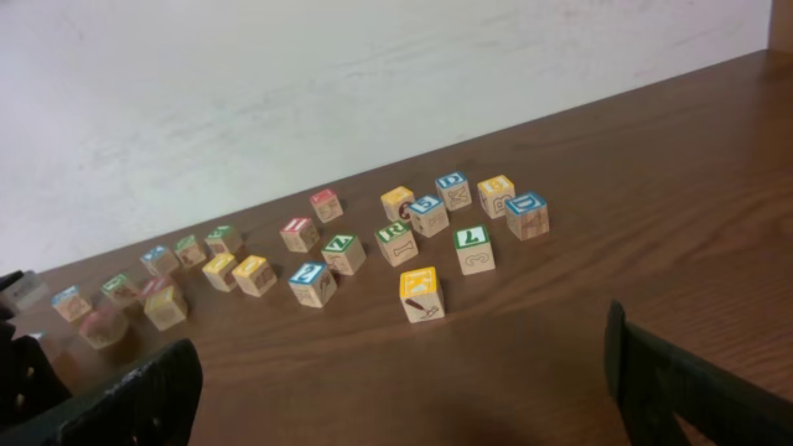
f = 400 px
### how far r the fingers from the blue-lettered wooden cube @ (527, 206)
30.7cm

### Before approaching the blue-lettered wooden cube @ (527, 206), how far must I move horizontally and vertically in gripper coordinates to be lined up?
right 12.2cm, down 7.0cm

